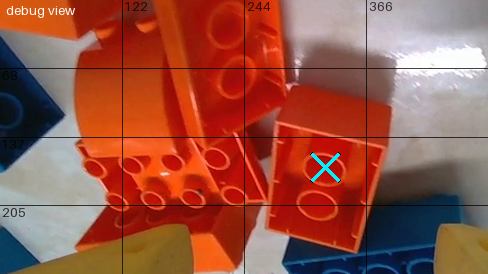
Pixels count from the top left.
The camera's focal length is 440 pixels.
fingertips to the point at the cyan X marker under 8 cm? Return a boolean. True
